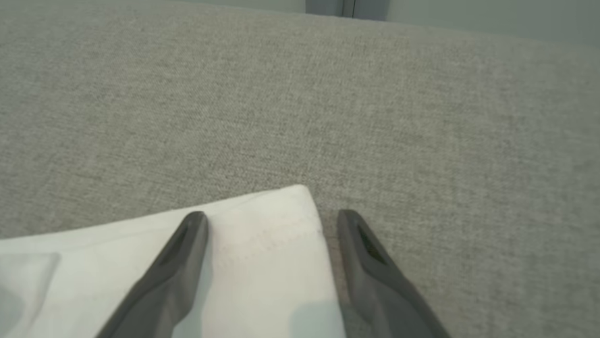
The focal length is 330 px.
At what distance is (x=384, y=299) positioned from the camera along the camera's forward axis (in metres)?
0.079

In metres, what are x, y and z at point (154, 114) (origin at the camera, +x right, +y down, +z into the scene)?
(-0.066, -0.025, 0.146)

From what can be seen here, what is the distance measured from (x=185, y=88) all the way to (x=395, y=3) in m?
0.273

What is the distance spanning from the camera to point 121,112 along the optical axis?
0.482ft

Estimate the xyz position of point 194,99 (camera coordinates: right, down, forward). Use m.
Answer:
(-0.048, -0.032, 0.151)

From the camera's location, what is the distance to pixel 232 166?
5.15 inches

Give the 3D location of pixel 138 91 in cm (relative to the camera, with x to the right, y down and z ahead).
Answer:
(-7.8, -3.8, 15.4)

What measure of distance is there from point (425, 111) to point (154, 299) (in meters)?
0.124

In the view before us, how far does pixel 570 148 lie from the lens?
13.0 cm

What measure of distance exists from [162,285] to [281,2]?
35.3cm

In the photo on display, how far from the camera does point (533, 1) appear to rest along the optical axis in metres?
0.317

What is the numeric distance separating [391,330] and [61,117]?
6.34 inches

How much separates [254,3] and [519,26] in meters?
0.262

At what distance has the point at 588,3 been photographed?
30.5 cm

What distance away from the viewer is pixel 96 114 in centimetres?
14.6

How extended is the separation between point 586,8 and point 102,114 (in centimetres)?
38.9

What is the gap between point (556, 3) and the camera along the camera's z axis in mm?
313

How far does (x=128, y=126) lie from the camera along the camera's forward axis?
0.142 metres
